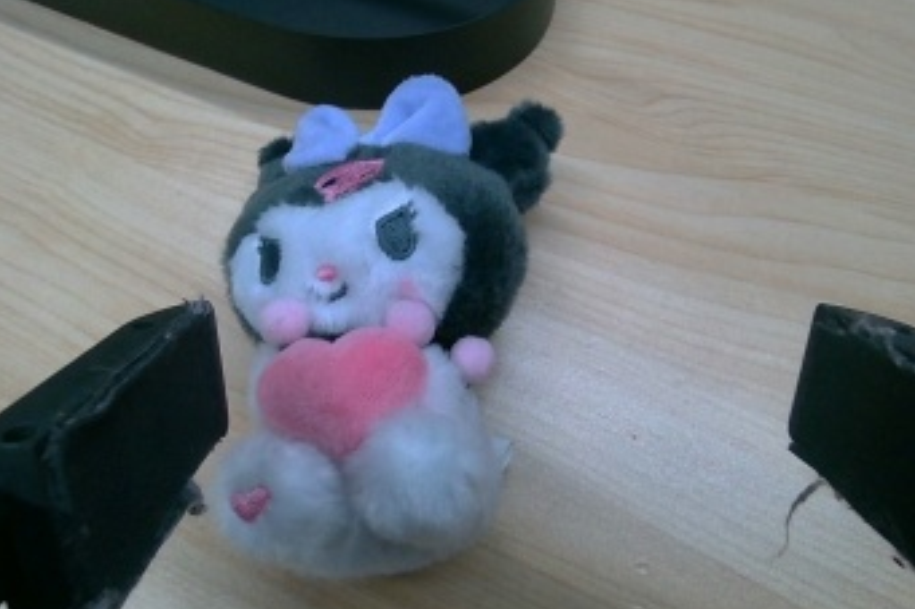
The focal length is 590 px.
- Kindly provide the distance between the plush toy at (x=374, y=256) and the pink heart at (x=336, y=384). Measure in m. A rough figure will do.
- Somewhere around 0.03 metres.
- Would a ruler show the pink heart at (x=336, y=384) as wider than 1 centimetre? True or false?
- true
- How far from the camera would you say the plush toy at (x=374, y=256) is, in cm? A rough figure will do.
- 12 centimetres from the camera.
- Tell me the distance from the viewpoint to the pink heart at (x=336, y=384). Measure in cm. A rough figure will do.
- That's 10 centimetres.
